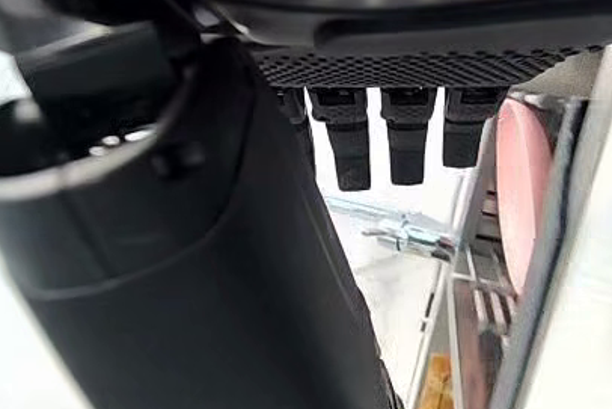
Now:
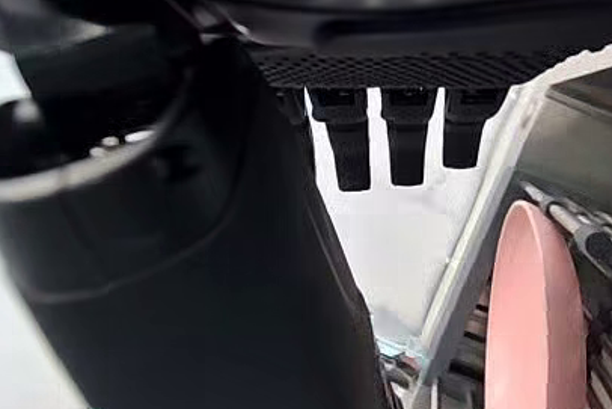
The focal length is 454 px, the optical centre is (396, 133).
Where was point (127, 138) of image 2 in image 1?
on the gripper
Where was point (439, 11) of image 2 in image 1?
on the gripper
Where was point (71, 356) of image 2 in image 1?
on the gripper
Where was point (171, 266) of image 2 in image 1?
on the gripper
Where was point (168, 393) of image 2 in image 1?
on the gripper
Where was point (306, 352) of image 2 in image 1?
on the gripper
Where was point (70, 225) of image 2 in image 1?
on the gripper
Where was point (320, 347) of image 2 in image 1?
on the gripper
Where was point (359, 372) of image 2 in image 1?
on the gripper
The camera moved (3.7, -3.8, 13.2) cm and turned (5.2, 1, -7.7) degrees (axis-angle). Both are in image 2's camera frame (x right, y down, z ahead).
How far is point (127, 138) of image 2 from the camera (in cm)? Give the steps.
Match in image 1: it moves with the camera, so can't triangulate
Estimated depth ≈ 5.1 cm
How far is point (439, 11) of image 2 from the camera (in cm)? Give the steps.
Match in image 1: it moves with the camera, so can't triangulate
Estimated depth ≈ 6.0 cm
